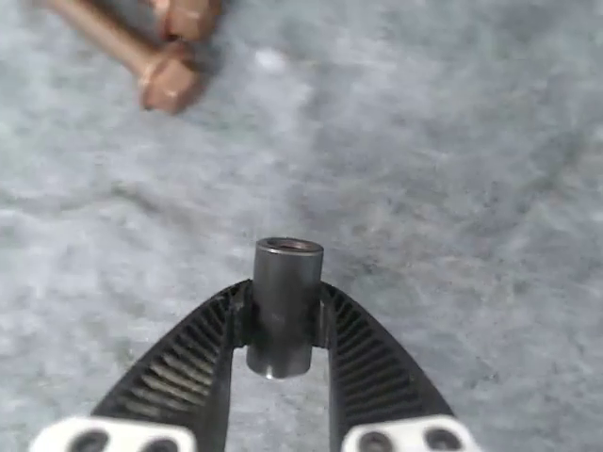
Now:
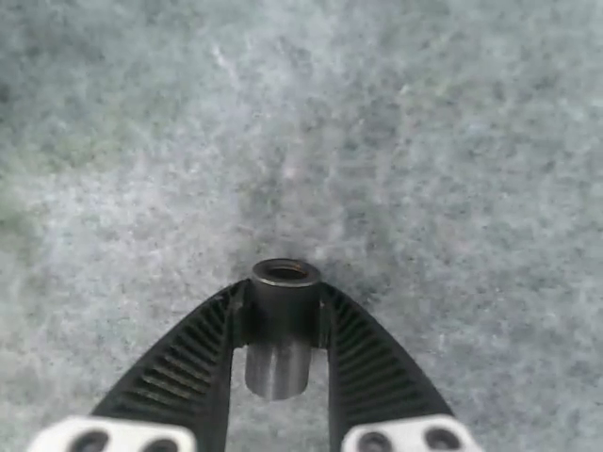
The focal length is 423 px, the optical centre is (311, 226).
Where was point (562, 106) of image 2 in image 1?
out of view
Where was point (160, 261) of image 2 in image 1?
[432, 164]
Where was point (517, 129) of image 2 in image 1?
out of view
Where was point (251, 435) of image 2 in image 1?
[426, 349]
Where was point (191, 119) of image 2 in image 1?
[535, 46]
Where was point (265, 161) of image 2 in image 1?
[576, 114]
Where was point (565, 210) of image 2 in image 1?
out of view
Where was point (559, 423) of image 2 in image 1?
out of view
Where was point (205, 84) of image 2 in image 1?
[565, 21]
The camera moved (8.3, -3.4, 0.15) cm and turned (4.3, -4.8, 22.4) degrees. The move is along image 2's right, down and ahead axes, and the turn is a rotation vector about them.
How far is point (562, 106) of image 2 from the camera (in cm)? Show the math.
In image 1: out of view, so can't triangulate
Depth by eye ≈ 11.3 cm
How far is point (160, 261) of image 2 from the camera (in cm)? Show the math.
In image 1: (432, 164)
Lens distortion: small
Corrected for the turn = (432, 164) rotated by (-4.3, 4.8, -22.4) degrees = (441, 146)
Parallax in x = 441 - 160 = 281 px
Pixels from centre = 441 - 311 = 130 px
Depth = (focal length * move right - pixels from centre * move ahead) / parallax = (423 * 8.3 - 130 * 0.15) / 281 = (3510.9 - 19.5) / 281 = 3491.4 / 281 = 12.4 cm
